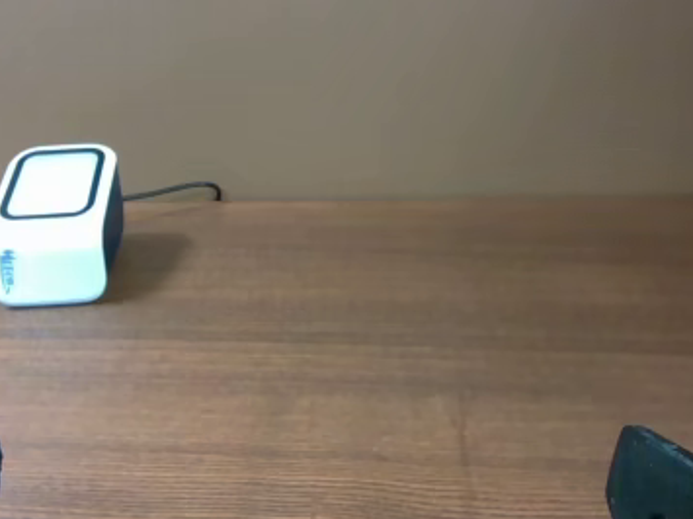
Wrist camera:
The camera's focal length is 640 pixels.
The estimated depth of the spot at (131, 108) from the camera is 585mm.
Seen from the camera, the spot at (350, 207) lies at a depth of 615mm.
Of the pair the spot at (631, 127) and the spot at (395, 319), the one farther out is the spot at (631, 127).
The range from the camera to the spot at (34, 256) is 444mm.
The spot at (26, 229) is at a depth of 444mm.
Seen from the camera, the spot at (559, 402) lies at a depth of 377mm.
A straight line from the spot at (131, 108) to the spot at (34, 256) would be 202mm long.
